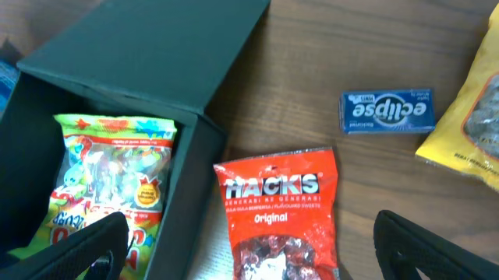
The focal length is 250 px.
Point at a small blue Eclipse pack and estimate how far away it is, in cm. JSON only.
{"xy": [394, 111], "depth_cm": 22.5}
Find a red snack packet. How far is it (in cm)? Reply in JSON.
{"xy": [277, 187], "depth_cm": 23.4}
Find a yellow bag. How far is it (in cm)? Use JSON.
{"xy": [460, 147], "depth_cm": 21.1}
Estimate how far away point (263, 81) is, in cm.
27.7
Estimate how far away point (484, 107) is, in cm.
20.9
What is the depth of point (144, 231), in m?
0.253
